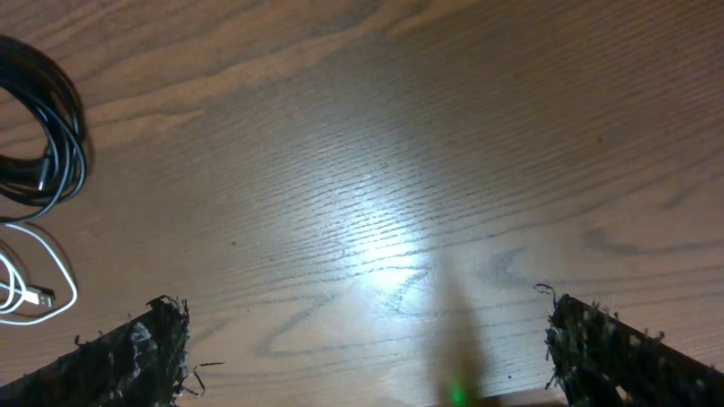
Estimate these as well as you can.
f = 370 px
Q1. is the camera less than 60 centimetres away from point (74, 308)
Return a boolean.
A1. true

Q2. is the camera less than 5 centimetres away from point (171, 366)
Return a boolean.
A2. false

Q3. is the camera less than 4.1 centimetres away from point (605, 358)
Return a boolean.
A3. false

Q4. is the camera less than 20 centimetres away from point (258, 115)
Return a boolean.
A4. false

